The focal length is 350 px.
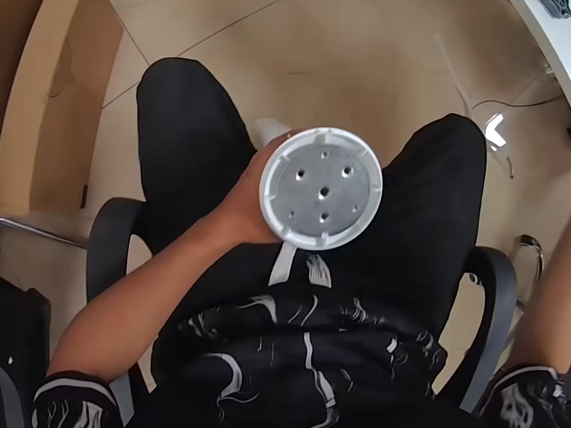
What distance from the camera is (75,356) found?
27.0 cm

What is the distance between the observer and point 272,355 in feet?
1.177

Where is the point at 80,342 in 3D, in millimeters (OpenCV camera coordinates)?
(-197, 124, 276)

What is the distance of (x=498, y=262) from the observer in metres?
0.459

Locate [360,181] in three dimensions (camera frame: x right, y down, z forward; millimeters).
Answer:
(65, -28, 296)

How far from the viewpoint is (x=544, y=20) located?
36.2 cm

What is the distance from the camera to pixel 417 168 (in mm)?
517

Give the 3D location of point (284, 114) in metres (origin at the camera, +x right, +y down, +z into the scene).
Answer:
(-0.005, -0.314, 1.071)

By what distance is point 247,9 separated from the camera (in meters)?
1.037

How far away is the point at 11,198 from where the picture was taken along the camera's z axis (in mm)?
473

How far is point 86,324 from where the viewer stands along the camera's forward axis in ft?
0.942

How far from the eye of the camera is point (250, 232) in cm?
31.9
